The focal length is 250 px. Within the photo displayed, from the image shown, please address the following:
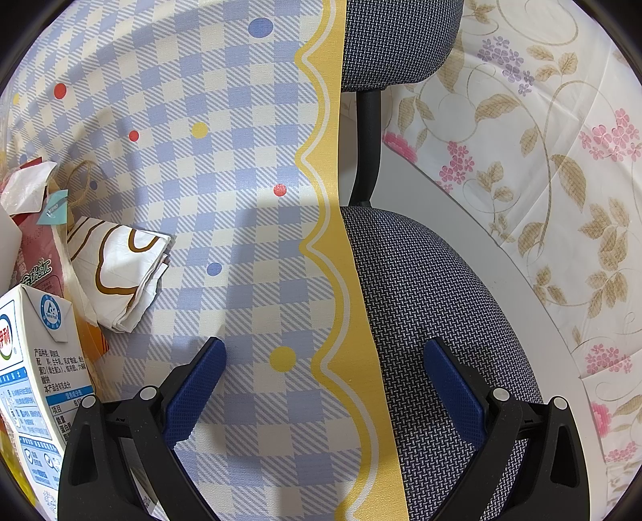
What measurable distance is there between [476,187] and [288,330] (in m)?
0.273

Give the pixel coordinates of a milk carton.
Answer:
(36, 373)

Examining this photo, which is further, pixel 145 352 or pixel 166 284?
pixel 166 284

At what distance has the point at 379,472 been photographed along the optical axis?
0.079 m

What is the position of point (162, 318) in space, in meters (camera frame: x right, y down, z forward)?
(-0.091, 0.025, 0.117)

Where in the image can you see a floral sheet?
[542,160]

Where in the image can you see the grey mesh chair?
[433, 305]

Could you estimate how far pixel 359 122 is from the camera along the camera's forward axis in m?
0.167

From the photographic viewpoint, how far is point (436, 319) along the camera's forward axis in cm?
12.4

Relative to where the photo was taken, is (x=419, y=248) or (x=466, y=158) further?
(x=466, y=158)

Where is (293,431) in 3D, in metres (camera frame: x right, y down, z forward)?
(-0.013, 0.068, 0.091)

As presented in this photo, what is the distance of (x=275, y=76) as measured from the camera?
11.9 centimetres

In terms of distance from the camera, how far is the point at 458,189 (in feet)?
0.893

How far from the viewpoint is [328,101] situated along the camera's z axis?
138mm

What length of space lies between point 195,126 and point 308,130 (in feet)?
0.267

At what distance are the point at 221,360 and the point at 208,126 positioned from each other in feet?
0.491

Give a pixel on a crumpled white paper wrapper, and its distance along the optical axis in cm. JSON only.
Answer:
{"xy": [120, 269], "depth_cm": 13.1}

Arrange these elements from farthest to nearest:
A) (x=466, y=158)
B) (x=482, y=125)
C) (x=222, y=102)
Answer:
(x=466, y=158)
(x=482, y=125)
(x=222, y=102)

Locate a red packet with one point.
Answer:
[36,257]

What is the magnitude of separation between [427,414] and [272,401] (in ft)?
0.236

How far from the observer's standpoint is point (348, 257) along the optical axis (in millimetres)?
148

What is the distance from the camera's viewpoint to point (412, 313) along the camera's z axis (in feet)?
0.415
